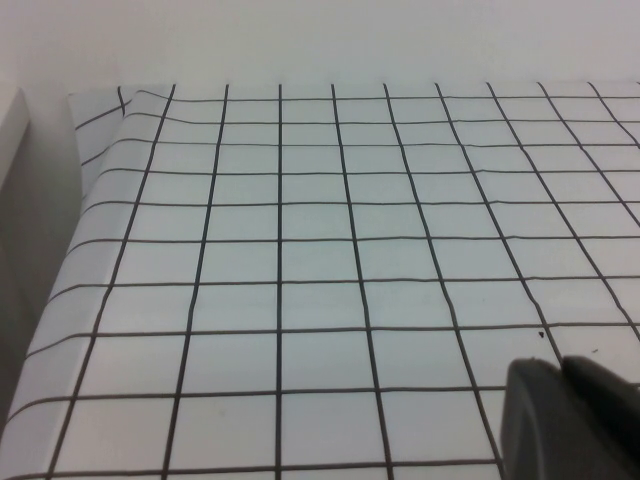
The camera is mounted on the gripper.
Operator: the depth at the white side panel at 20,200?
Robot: 61.7 cm.
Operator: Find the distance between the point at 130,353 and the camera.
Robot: 31.3 cm.
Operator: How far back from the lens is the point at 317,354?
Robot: 31.7 cm.
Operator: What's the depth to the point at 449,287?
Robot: 36.0 cm.
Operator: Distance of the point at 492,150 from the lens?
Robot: 48.0 cm.
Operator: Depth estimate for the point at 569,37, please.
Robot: 52.6 cm.
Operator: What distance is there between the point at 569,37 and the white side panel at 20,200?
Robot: 54.3 cm.
